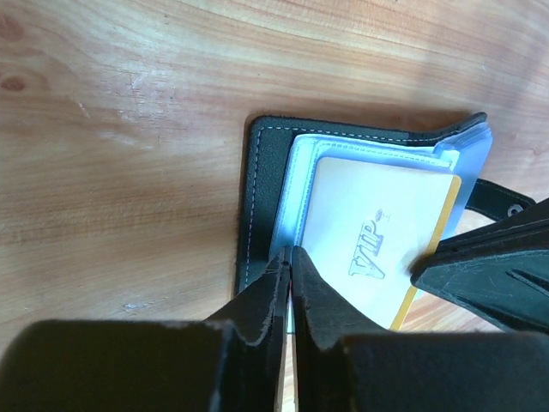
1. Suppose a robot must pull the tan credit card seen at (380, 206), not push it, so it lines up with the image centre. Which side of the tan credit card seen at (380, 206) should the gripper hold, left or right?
left
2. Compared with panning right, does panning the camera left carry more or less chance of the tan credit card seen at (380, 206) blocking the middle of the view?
less
